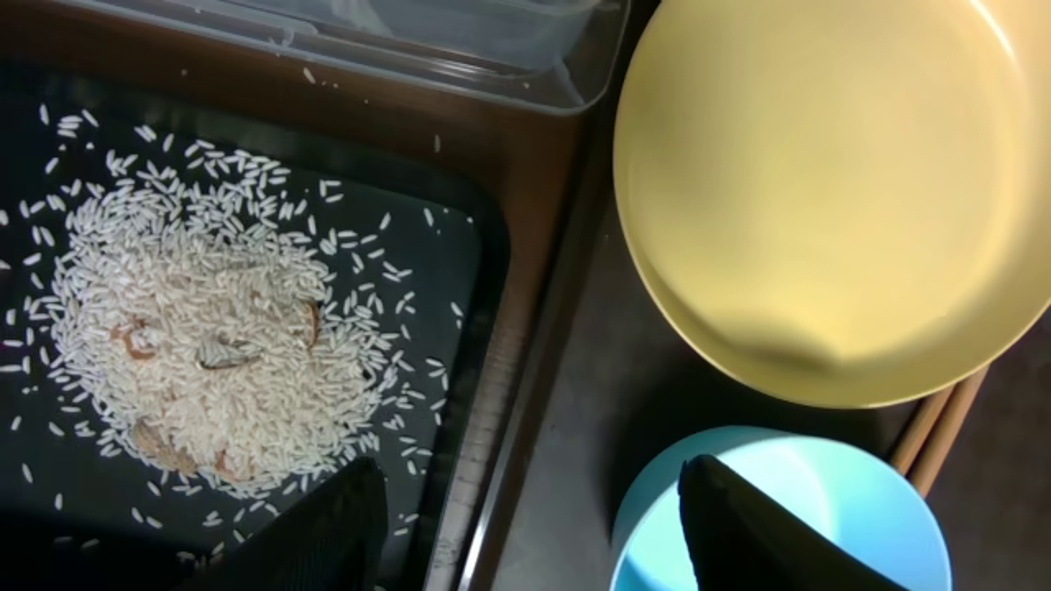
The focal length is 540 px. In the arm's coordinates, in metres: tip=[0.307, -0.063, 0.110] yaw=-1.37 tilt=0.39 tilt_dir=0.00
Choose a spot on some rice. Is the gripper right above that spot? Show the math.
Rice: at (196, 361)
Spot straight below the gripper: (502, 359)
Error right in the picture ≈ -0.113 m
Error up in the picture ≈ 0.002 m
Picture right, in the arm's axes = (cos(yaw), sin(yaw)) = (cos(-1.37), sin(-1.37)) = (0.199, -0.980)
Picture up, in the arm's axes = (-sin(yaw), cos(yaw)) = (0.980, 0.199)
Move = error right * picture right + error up * picture up = -0.113 * (0.199, -0.980) + 0.002 * (0.980, 0.199) = (-0.021, 0.111) m
New position = tip + move = (0.307, -0.063) + (-0.021, 0.111) = (0.286, 0.048) m
Distance to move = sqrt((-0.021)^2 + 0.111^2) = 0.113 m
Lined up (within 0.02 m)? 0.113 >= 0.02, so no
